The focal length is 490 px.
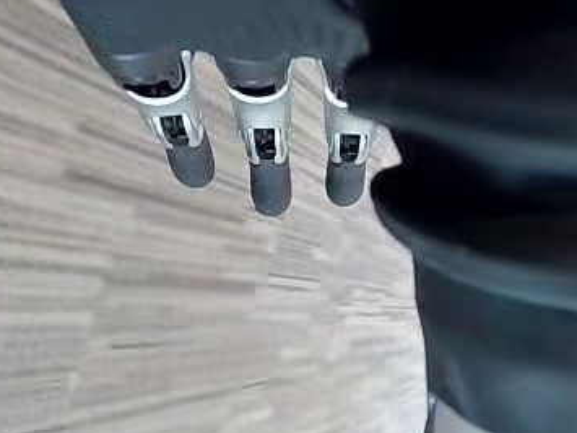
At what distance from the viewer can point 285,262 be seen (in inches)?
44.12

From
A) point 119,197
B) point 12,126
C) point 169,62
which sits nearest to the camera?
point 169,62

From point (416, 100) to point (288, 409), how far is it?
53.65 inches

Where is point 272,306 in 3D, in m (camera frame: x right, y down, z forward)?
(-0.037, 0.211, 1.125)

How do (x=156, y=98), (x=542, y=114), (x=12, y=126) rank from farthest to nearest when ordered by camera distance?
(x=12, y=126) → (x=156, y=98) → (x=542, y=114)

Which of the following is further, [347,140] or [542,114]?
[347,140]

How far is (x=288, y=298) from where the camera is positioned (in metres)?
1.170

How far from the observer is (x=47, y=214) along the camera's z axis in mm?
666

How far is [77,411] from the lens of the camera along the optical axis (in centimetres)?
76.3

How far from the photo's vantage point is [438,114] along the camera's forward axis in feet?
0.169

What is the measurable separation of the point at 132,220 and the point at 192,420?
46.0 cm

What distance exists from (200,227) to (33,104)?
0.330 meters

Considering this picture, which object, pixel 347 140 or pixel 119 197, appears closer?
pixel 347 140

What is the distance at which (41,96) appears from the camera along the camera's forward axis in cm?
63.3

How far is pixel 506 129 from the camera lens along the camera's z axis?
0.047 metres

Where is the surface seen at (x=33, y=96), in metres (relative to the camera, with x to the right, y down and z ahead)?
(-0.297, -0.137, 0.626)

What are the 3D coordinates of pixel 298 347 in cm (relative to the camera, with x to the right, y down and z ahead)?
(2.6, 34.6, 126.4)

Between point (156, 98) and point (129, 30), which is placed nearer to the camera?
point (129, 30)

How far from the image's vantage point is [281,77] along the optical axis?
126 mm

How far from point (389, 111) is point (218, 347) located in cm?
99.5

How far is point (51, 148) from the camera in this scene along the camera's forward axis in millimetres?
654

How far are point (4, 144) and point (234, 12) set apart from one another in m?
0.620

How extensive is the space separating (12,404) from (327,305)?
2.678 feet
